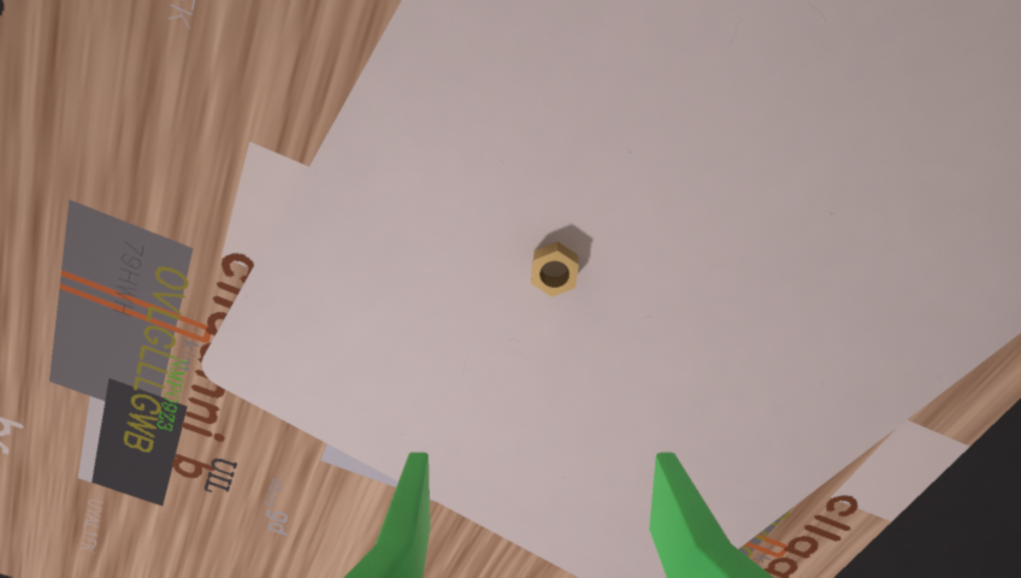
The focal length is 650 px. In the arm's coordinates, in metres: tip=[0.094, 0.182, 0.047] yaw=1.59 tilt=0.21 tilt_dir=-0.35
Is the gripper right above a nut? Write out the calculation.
Nut: at (554, 282)
Going straight down, the gripper lands at: (546, 256)
Error right in the image ≈ 0.003 m
Error up in the image ≈ -0.012 m
Image right, in the arm's axes = (cos(yaw), sin(yaw)) = (cos(1.59), sin(1.59)) = (-0.019, 1.000)
Image up, in the arm's axes = (-sin(yaw), cos(yaw)) = (-1.000, -0.019)
Move = error right × image right + error up × image up = 0.003 × (-0.019, 1.000) + (-0.012) × (-1.000, -0.019) = (0.012, 0.003) m
Target = tip + move = (0.094, 0.182) + (0.012, 0.003) = (0.106, 0.185) m
Length of the move = √(0.012² + 0.003²) = 0.012 m
Lined up (within 0.02 m)? 0.012 < 0.02, so yes
